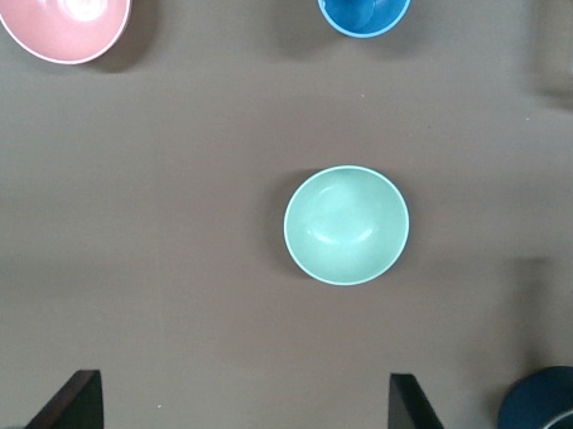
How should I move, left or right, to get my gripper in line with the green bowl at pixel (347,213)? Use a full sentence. Measured against the claw, the green bowl lies right.
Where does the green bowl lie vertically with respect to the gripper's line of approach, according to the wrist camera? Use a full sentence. In the tool frame, the up-or-down offset from the tool line to the green bowl is 0.3 centimetres up.
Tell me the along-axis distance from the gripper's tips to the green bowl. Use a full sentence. Along the gripper's pointing direction, the green bowl lies ahead of the fingertips by 41.1 centimetres.
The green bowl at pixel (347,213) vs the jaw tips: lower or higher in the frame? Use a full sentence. In the frame, the green bowl at pixel (347,213) appears higher than the jaw tips.
